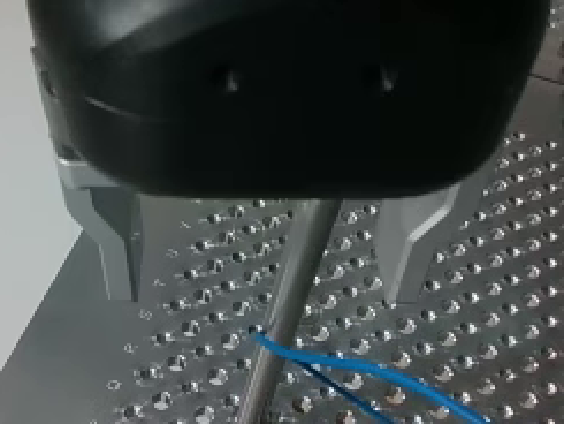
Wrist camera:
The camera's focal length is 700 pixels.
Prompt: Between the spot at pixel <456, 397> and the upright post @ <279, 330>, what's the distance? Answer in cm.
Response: 13.9 cm.

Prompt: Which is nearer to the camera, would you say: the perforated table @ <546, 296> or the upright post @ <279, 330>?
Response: The upright post.

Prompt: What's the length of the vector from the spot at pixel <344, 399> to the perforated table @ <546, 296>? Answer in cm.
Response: 13.3 cm.

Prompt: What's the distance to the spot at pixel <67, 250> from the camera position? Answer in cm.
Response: 35.1 cm.

